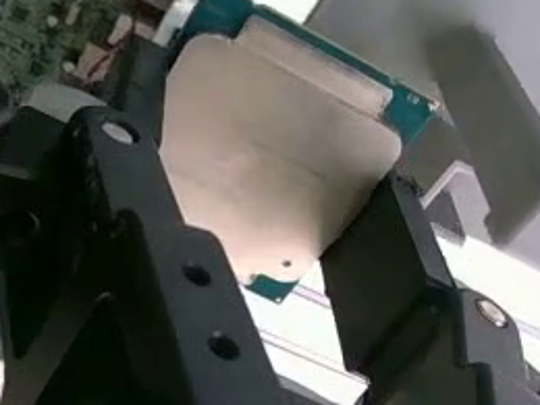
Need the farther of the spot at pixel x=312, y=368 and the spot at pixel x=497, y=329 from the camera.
the spot at pixel x=312, y=368

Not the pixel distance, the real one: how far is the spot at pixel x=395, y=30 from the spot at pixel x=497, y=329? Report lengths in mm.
~276 mm

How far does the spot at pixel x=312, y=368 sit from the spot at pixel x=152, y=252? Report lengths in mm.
~423 mm

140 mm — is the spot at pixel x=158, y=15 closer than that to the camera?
nope

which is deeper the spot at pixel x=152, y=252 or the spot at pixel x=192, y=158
the spot at pixel x=192, y=158

